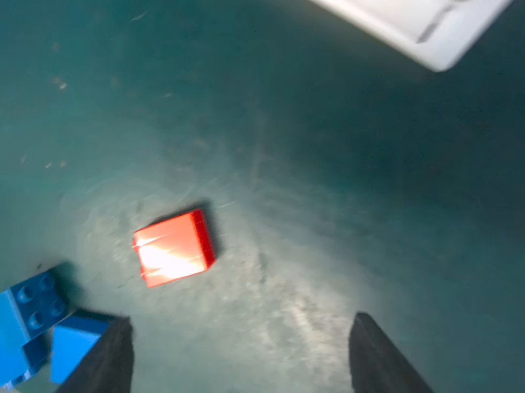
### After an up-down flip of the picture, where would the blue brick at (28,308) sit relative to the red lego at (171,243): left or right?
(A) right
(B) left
B

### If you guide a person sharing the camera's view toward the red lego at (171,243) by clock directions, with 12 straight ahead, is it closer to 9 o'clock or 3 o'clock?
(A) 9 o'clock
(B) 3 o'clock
A

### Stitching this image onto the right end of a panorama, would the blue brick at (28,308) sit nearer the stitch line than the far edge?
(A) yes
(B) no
A

